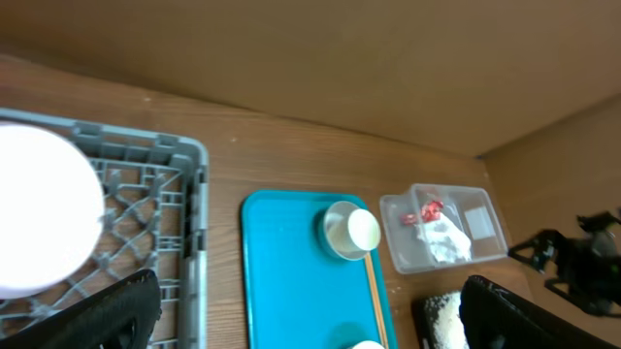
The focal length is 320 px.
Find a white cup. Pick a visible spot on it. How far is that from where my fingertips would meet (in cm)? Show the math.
Where the fingertips would meet: at (308, 286), depth ≈ 9.5 cm
White cup: at (354, 234), depth ≈ 57.2 cm
Ahead = object depth - fingertip depth = 57.2 - 9.5 = 47.7 cm
Right of the fingertips ≈ 7.9 cm
Down from the fingertips ≈ 7.3 cm
Total distance = sqrt(ahead^2 + right^2 + down^2) = sqrt(47.7^2 + 7.9^2 + 7.3^2) = 48.9 cm
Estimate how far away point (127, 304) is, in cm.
7.9
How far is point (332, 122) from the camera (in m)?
0.768
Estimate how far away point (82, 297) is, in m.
0.400
